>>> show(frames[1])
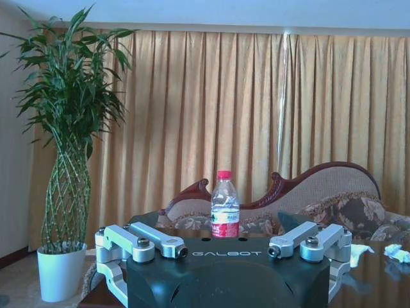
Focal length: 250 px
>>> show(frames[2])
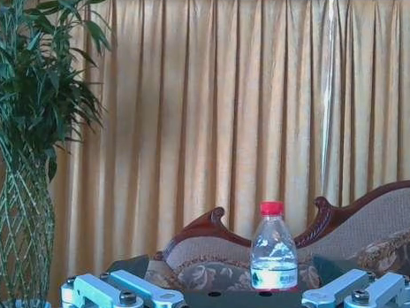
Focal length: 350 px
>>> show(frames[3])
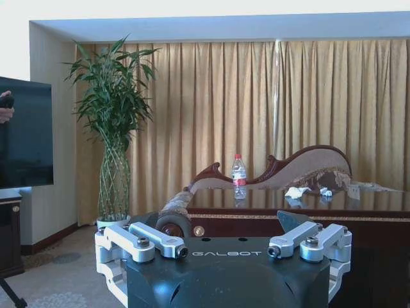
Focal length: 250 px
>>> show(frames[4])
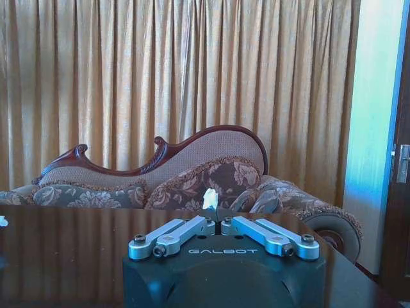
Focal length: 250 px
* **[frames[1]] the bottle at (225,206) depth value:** 0.56 m
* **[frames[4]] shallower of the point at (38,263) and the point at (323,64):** the point at (38,263)
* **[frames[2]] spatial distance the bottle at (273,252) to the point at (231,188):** 1.99 m
